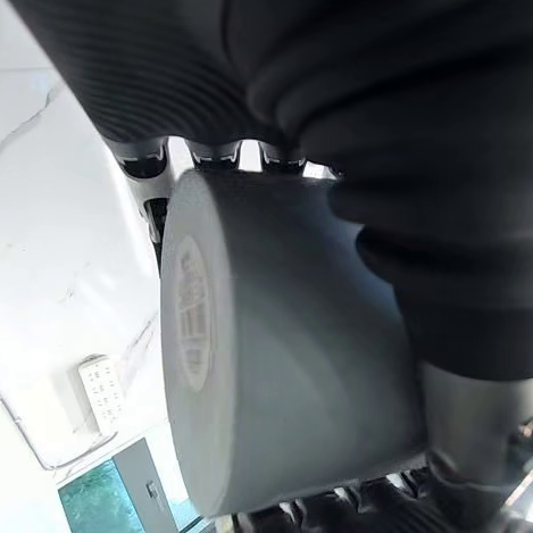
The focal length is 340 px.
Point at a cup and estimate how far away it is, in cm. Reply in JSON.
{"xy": [271, 350], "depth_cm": 7.7}
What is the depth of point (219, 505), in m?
0.08
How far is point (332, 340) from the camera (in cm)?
8.1
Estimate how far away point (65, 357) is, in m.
0.74
